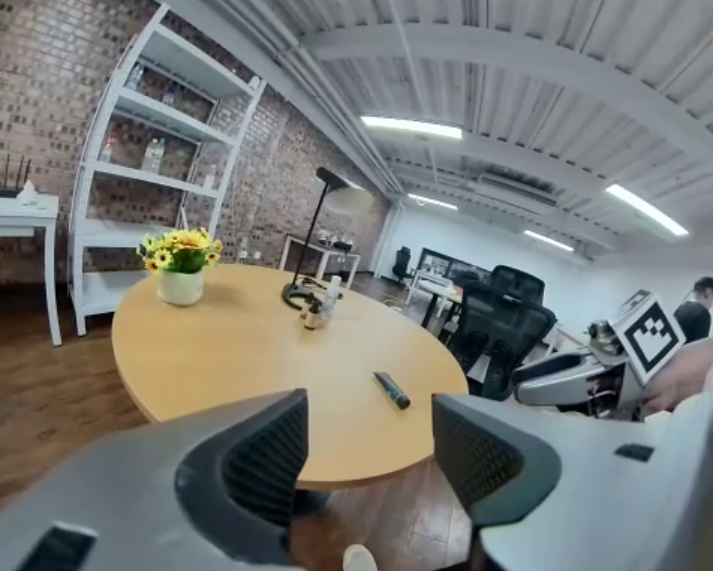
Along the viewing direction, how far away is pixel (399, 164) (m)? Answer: Approximately 4.49 m
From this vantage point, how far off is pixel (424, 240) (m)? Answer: Approximately 5.27 m
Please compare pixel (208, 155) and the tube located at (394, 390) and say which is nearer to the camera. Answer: The tube located at (394, 390)
